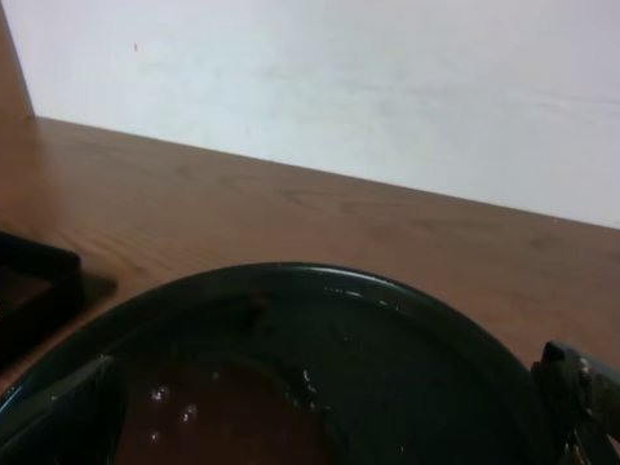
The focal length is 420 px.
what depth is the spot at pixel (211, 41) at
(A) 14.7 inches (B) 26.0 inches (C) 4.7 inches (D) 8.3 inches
(B)
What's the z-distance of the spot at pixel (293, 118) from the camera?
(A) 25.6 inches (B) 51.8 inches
(A)
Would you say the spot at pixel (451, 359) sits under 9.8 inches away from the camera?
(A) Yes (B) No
(B)
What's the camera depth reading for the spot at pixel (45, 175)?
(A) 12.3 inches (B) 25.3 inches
(B)
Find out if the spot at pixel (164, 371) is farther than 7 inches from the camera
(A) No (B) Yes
(B)
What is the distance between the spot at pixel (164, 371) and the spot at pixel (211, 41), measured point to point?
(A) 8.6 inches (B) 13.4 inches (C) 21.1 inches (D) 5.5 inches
(C)
